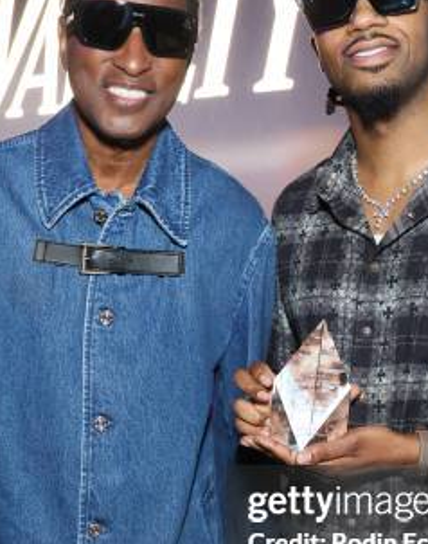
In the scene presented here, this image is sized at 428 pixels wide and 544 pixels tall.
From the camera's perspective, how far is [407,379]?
1.58 metres

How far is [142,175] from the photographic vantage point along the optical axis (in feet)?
5.12

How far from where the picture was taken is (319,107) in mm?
4329

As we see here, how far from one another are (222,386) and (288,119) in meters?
2.95

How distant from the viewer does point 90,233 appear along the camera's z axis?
4.92 feet

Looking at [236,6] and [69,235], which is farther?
[236,6]

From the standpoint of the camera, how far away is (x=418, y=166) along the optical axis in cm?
168

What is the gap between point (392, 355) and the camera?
158 centimetres

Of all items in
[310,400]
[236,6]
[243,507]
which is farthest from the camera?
[236,6]

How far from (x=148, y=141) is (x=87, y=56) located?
147mm

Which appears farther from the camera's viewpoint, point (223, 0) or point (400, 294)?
point (223, 0)

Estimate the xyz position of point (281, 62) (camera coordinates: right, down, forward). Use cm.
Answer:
(28, -87, 447)

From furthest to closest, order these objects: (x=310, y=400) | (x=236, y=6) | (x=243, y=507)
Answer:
(x=236, y=6) → (x=243, y=507) → (x=310, y=400)

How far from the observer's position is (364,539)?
5.22 feet

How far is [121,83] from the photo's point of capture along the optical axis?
60.1 inches

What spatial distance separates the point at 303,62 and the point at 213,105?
2.04 ft

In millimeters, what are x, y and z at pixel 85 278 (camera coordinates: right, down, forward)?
(-177, 9, 1472)

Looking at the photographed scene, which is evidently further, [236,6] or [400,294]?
[236,6]

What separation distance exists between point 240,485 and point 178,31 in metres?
0.73

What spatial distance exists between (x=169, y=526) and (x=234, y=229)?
0.45 m

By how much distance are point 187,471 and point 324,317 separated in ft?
1.11

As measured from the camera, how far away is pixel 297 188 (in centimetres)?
181

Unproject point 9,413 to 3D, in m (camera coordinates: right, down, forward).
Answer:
(-0.28, 0.19, 1.45)
